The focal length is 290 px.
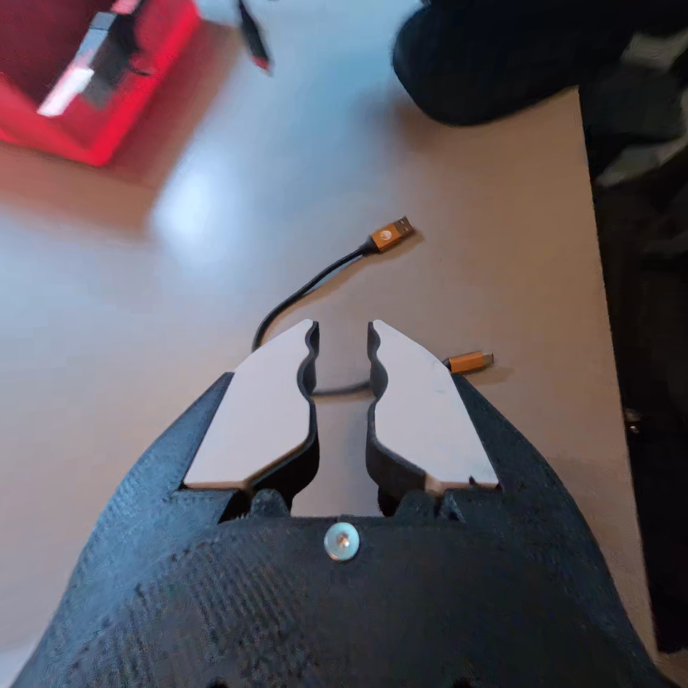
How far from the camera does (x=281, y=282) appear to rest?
0.214 meters

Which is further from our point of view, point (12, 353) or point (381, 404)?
point (12, 353)

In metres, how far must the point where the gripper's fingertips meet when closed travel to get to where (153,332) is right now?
0.156

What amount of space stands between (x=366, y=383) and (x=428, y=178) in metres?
0.167

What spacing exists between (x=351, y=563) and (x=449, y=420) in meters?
0.044

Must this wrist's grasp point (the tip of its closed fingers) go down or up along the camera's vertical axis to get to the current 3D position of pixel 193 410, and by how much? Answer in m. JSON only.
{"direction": "down", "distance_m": 0.028}

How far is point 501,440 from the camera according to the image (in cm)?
7.3

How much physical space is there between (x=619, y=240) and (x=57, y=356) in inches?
16.40

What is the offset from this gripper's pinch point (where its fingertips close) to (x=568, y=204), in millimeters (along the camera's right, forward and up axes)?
(164, 66, 92)

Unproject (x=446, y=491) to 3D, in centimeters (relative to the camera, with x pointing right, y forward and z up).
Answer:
(2.2, 6.2, -3.2)

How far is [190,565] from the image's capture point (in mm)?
47

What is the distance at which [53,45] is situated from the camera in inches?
10.12

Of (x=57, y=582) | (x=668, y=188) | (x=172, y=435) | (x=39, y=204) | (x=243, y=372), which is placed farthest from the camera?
(x=39, y=204)

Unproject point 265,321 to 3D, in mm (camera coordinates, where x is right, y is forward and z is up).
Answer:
(-56, 207, 16)

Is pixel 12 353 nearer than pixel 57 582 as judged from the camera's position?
No

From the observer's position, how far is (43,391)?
20.8 cm

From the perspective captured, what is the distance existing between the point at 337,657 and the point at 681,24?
1.475ft

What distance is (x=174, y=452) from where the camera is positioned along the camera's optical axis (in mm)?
69

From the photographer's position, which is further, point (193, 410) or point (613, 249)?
point (613, 249)

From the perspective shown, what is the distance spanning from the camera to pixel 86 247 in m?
0.234

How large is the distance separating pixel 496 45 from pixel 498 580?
336mm

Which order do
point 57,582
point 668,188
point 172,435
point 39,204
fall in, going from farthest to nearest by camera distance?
point 39,204, point 668,188, point 57,582, point 172,435

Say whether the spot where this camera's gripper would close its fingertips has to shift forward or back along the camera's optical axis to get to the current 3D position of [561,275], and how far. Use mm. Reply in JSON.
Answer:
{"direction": "forward", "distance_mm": 55}

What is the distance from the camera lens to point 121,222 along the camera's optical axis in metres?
0.237

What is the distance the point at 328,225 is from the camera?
222 millimetres

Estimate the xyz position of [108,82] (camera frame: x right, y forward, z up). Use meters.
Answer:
(-0.123, 0.151, 0.137)

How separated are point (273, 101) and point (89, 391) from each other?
10.99 inches
